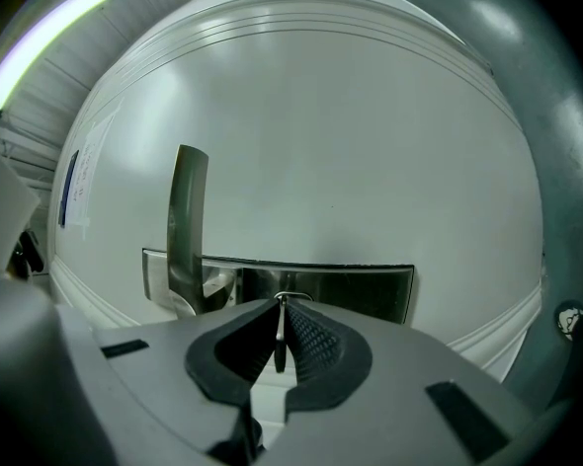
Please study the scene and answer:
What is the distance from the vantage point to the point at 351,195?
0.471 ft

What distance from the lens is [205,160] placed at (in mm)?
96

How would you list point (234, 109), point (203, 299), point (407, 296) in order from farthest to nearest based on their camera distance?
point (234, 109), point (407, 296), point (203, 299)

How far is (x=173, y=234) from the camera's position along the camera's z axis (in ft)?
0.26

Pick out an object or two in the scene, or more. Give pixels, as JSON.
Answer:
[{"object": "key", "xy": [281, 341]}]

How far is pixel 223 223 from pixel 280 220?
0.197ft

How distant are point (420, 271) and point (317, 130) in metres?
0.20

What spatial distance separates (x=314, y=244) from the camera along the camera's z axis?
0.14 m

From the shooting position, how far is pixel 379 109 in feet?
0.47

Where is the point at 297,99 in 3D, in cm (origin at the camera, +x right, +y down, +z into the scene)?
(0.9, -16.7, 14.8)

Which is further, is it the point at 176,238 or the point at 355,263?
the point at 355,263

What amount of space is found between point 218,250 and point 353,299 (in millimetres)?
144

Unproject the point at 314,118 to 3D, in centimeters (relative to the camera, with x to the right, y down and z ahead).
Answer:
(2.8, -13.2, 14.7)

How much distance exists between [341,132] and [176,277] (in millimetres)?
204

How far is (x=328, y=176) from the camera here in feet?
0.48

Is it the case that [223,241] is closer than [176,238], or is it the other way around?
[176,238]

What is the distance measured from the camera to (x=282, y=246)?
0.14 meters

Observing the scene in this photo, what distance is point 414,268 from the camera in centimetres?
13.7
